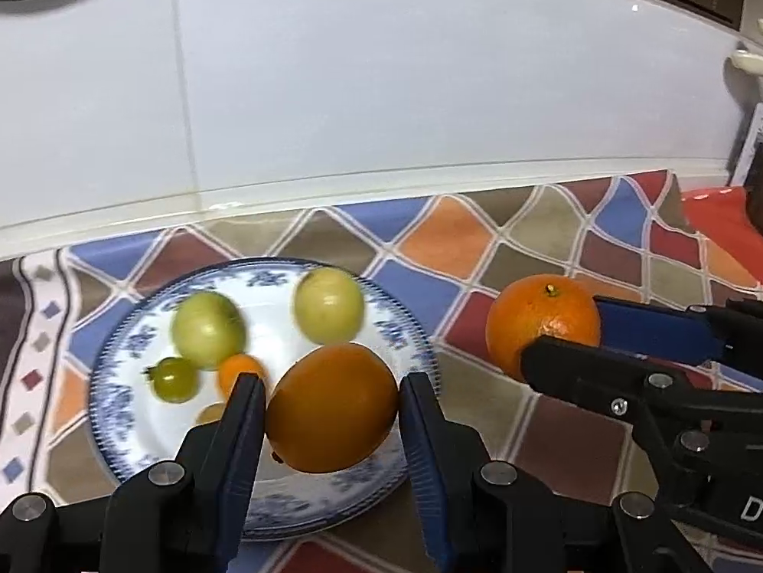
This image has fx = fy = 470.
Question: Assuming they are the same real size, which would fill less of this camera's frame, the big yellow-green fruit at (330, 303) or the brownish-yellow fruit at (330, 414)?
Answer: The big yellow-green fruit.

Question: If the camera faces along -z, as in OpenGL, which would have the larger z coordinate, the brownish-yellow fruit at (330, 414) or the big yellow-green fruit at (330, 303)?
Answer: The brownish-yellow fruit.

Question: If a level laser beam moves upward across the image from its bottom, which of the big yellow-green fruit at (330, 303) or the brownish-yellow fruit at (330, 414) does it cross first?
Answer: The brownish-yellow fruit.

